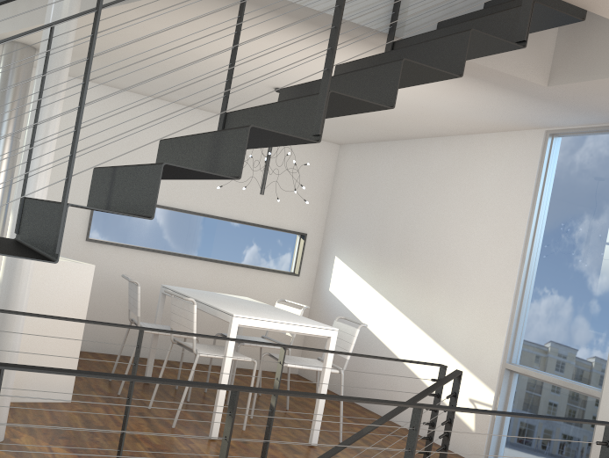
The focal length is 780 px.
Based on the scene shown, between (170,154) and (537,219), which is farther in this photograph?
(537,219)

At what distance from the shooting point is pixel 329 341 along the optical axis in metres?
4.71

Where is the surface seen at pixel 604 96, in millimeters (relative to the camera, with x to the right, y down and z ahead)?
(1516, -670, 4087)

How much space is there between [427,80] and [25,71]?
3.42 metres

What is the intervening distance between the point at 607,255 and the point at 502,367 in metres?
0.99

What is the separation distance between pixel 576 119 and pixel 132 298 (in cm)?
305

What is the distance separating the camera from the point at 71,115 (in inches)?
245

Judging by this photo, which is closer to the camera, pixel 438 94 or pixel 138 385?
pixel 438 94

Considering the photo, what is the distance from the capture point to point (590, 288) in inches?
183

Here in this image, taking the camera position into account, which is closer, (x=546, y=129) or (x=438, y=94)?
(x=438, y=94)

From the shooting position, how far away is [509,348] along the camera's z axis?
5054 millimetres

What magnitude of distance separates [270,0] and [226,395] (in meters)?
3.22

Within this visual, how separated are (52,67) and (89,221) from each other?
2895 millimetres

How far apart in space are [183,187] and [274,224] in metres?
0.93

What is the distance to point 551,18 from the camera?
2.96m

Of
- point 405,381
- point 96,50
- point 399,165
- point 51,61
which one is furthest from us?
point 399,165

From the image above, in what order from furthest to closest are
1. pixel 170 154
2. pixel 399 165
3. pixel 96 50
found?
pixel 399 165
pixel 96 50
pixel 170 154

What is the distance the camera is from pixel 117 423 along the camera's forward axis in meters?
4.33

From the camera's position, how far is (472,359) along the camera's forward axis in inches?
209

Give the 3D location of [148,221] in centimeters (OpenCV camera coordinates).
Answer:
(-135, -7, 667)

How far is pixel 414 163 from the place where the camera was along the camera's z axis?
6289mm

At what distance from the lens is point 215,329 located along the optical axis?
6919 mm

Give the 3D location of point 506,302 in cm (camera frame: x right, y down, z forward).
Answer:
(130, 48, 512)
